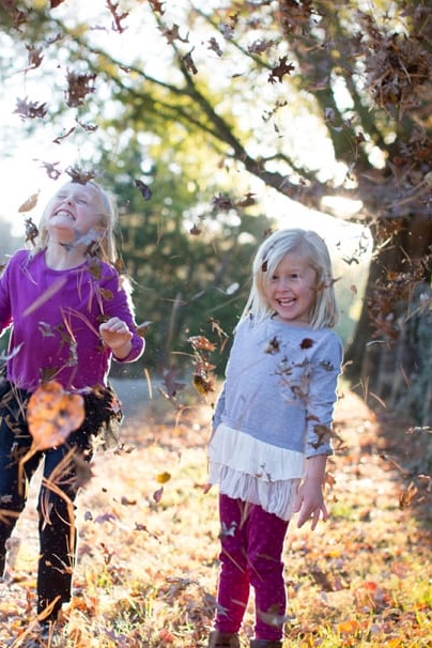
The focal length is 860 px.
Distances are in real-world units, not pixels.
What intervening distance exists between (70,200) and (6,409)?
0.83 meters

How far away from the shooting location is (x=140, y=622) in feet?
11.6

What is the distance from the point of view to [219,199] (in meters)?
3.48

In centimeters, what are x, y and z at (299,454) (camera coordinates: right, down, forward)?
(29, 46, 308)

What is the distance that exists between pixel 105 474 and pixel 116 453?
381 cm

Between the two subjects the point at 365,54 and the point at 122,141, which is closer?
the point at 365,54

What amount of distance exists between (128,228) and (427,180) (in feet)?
44.2

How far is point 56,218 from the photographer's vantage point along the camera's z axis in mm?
3179

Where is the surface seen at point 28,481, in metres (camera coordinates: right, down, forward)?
(-0.69, 0.58, 3.16)

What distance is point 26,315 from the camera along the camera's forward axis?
10.5 ft

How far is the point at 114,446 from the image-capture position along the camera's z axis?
332 cm

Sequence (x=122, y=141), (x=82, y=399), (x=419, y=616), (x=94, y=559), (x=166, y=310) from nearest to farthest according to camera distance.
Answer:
(x=82, y=399)
(x=419, y=616)
(x=94, y=559)
(x=122, y=141)
(x=166, y=310)

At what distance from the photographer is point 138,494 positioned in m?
6.26

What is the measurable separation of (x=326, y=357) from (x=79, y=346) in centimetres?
90

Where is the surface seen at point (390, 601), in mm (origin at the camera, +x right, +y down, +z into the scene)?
(787, 1251, 4015)

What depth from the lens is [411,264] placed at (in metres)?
3.58

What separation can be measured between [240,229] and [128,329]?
11.2 metres

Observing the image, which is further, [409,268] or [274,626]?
[409,268]

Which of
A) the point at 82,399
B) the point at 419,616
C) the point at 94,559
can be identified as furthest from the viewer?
the point at 94,559

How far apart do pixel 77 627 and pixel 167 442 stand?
5.81 meters

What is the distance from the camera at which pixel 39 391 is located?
2.82 meters

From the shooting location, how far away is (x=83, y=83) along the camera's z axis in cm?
274

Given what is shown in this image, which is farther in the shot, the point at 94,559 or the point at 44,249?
the point at 94,559
